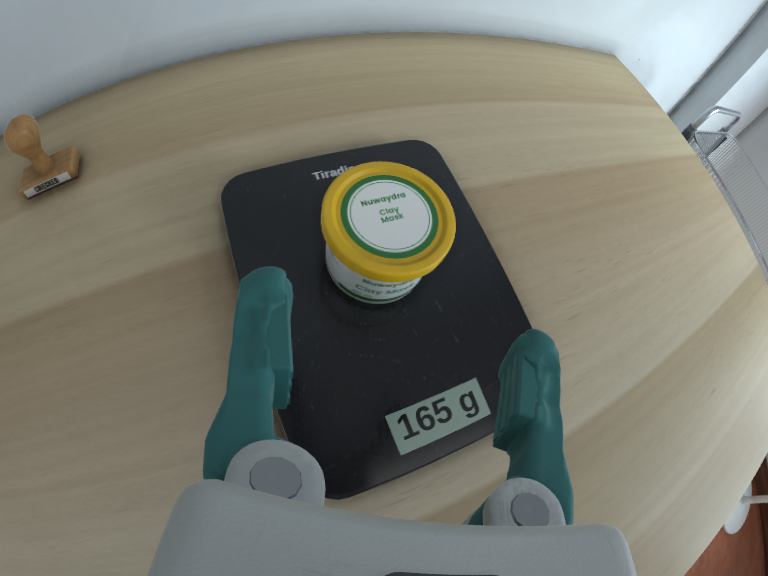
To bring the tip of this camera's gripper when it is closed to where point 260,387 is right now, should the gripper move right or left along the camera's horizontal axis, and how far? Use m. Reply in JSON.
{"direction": "left", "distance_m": 0.034}

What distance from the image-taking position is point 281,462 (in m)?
0.06

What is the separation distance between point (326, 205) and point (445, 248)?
0.207 ft

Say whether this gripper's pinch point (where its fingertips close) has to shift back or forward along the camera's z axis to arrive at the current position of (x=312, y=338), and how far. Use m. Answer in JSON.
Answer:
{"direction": "forward", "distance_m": 0.087}

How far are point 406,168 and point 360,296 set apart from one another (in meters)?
0.08

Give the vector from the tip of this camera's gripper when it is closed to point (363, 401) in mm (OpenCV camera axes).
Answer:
(-18, 50, 79)

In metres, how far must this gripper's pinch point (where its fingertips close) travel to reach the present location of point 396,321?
0.10

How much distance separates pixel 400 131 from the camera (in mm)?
307

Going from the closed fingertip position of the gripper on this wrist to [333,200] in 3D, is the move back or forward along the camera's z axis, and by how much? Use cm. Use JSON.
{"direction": "forward", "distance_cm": 6.2}

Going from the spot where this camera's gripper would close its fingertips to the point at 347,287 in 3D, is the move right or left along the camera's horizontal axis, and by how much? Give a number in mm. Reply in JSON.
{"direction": "left", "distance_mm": 27}

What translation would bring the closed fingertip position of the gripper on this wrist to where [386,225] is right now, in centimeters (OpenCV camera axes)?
(-0.5, -4.4, 6.4)

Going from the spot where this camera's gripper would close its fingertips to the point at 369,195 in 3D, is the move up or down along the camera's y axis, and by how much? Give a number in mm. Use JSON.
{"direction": "up", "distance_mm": 60}

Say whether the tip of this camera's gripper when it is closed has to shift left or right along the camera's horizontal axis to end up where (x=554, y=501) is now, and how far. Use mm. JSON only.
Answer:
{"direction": "right", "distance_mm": 30}

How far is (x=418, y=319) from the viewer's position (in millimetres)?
225

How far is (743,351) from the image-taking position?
0.30 m

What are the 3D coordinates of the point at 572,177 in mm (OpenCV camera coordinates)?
(188, -110, 331)

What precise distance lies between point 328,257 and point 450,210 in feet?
0.24

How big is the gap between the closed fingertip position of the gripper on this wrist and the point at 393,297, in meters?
0.10

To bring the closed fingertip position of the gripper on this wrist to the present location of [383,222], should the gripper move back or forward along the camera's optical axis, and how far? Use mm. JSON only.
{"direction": "forward", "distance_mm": 64}

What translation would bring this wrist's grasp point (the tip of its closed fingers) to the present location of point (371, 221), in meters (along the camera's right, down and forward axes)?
(-0.013, -0.045, 0.063)
